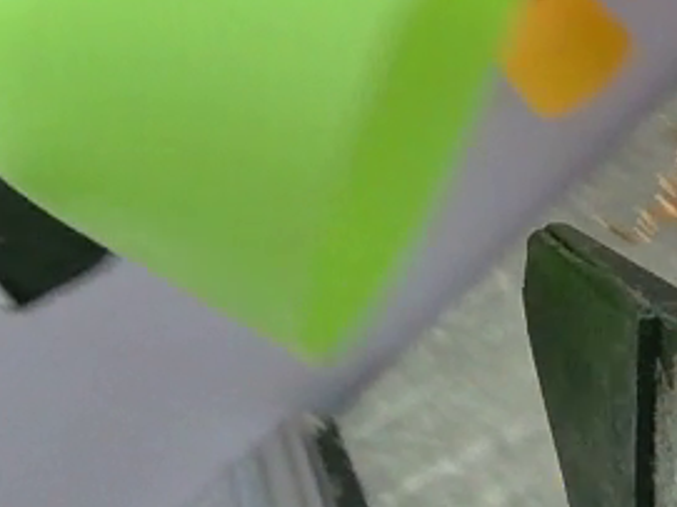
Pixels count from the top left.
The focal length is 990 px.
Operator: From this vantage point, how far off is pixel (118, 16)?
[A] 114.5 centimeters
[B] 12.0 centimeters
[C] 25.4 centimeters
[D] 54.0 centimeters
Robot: B
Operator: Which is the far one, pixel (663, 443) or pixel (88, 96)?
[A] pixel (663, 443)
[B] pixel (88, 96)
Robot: B
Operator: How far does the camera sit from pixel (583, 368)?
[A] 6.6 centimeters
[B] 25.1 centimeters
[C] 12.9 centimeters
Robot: C
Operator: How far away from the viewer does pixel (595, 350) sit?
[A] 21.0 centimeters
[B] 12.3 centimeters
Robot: B
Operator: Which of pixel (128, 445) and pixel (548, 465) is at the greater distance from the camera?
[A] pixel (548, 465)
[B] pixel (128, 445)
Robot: B
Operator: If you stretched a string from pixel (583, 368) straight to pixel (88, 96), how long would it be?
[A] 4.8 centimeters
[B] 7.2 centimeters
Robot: B
